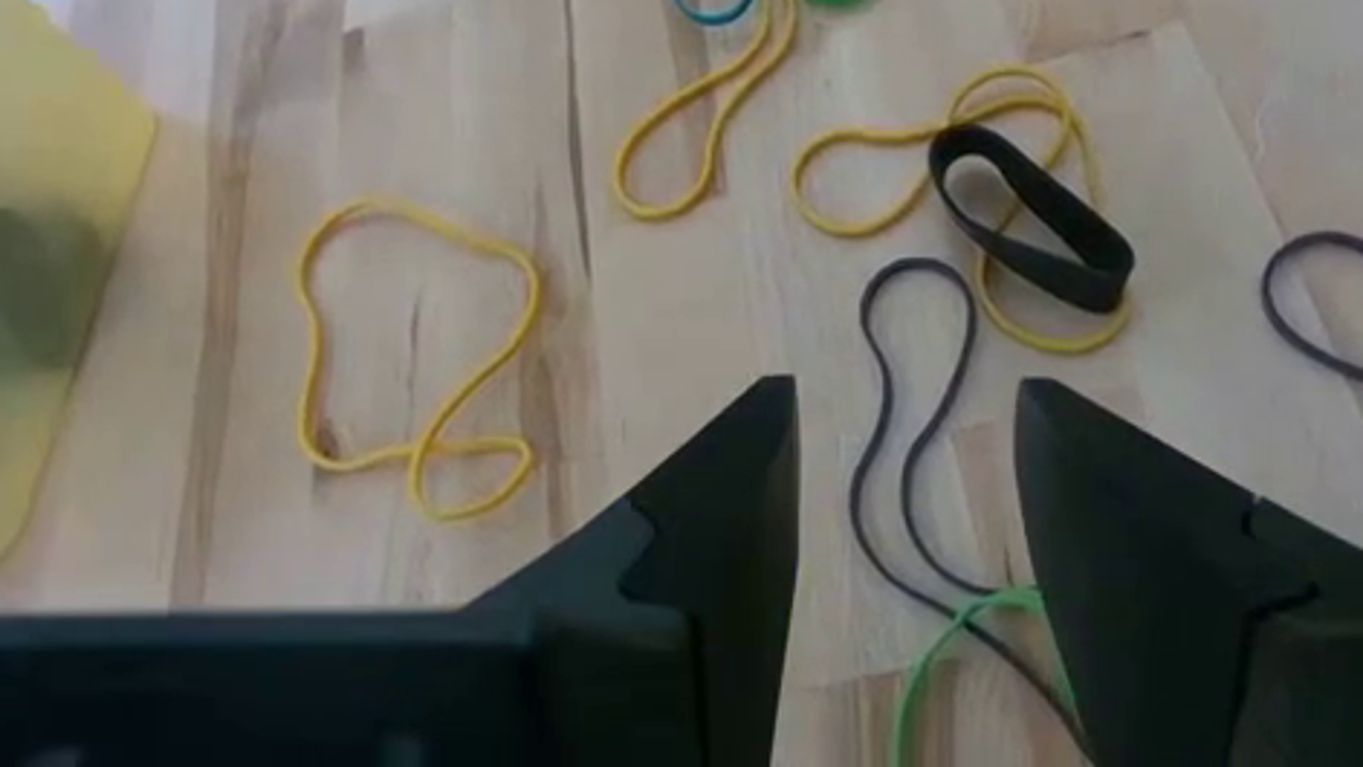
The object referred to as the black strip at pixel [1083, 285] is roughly 60 mm long.
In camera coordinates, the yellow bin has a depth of 286 mm.
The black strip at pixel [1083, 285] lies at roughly 212 mm from the camera.
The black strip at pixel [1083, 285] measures 24 mm across.
